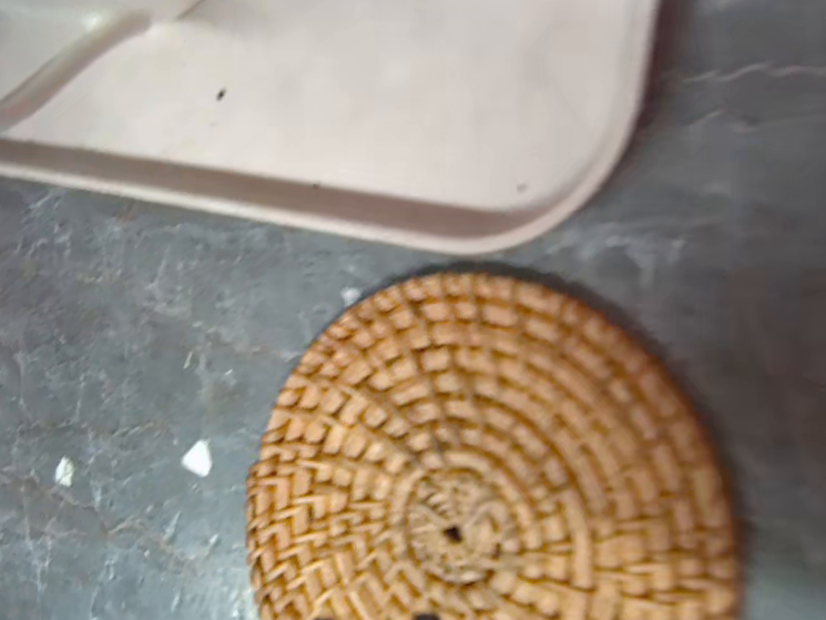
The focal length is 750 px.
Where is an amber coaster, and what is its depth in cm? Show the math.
Position in the image: (489, 478)
Endpoints: (251, 476), (736, 617)
Size in the image = √((736 - 251)² + (617 - 476)²) = 505 px
Physical size ≈ 10.6 cm
Depth = focal length · physical size / size in the image = 750 · 10.6 / 505 = 15.7 cm
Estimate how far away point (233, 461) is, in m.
0.193
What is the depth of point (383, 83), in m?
0.181
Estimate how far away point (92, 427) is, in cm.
21.4
